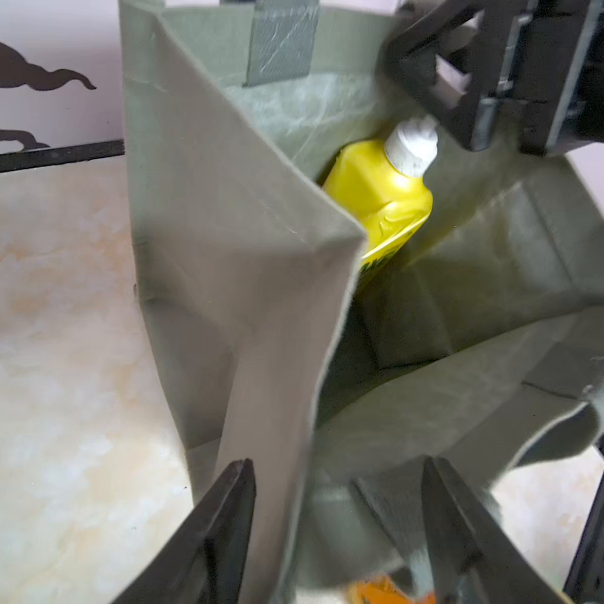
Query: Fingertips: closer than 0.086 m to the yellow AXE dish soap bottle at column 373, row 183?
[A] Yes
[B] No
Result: B
